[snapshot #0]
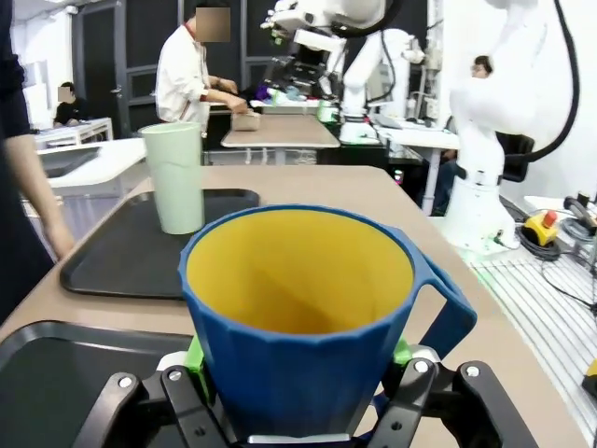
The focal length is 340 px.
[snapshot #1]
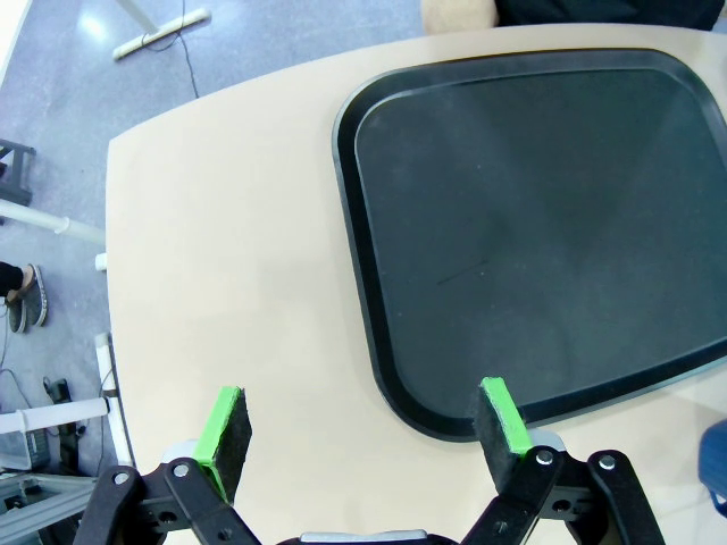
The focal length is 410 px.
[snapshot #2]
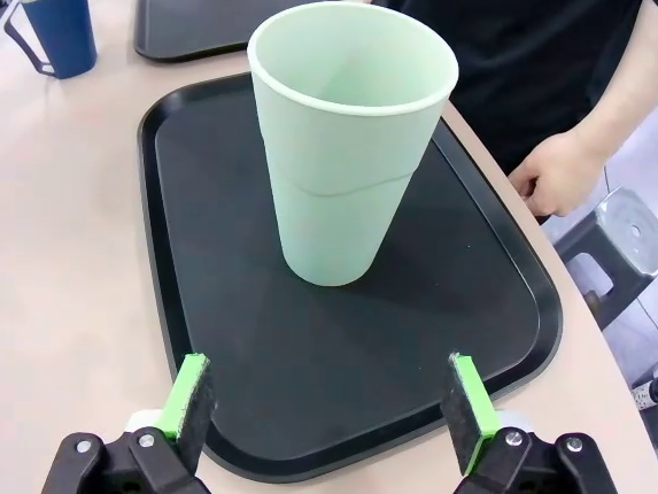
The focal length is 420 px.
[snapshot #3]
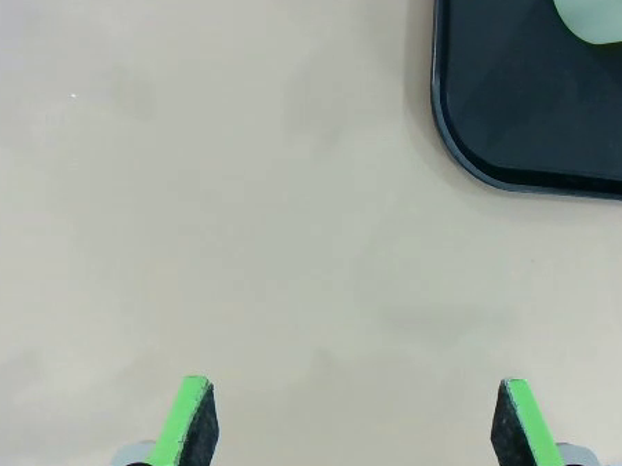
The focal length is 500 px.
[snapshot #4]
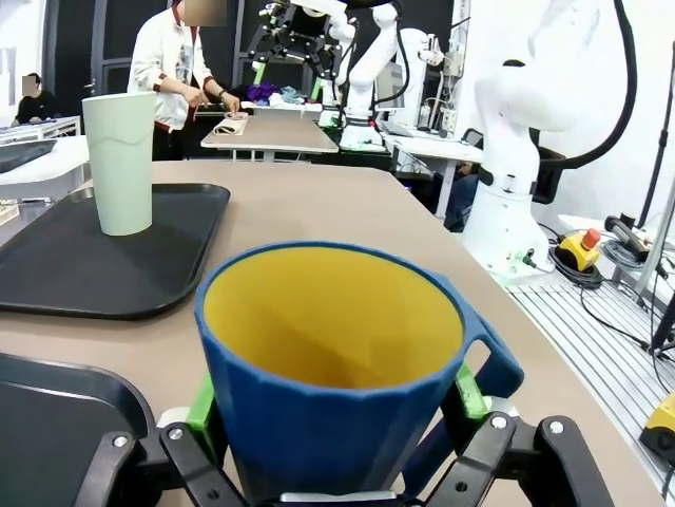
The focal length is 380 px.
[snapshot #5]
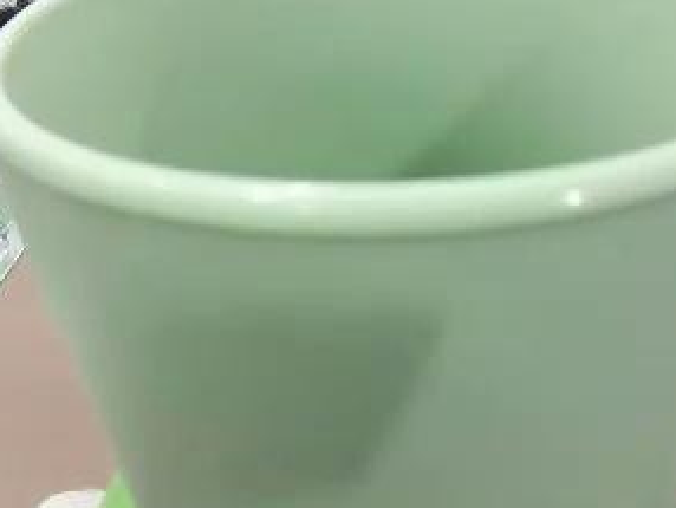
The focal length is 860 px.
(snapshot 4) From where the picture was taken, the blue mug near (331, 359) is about 0.14 m away.
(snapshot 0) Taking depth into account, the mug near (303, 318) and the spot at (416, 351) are 0.06 m apart.
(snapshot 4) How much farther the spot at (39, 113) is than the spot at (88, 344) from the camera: 2.66 m.
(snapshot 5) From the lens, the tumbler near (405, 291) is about 0.06 m away.
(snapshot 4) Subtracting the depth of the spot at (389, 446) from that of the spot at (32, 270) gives 0.21 m.
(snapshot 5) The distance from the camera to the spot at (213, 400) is 0.07 m.
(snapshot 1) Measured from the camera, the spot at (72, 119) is 1.43 m away.
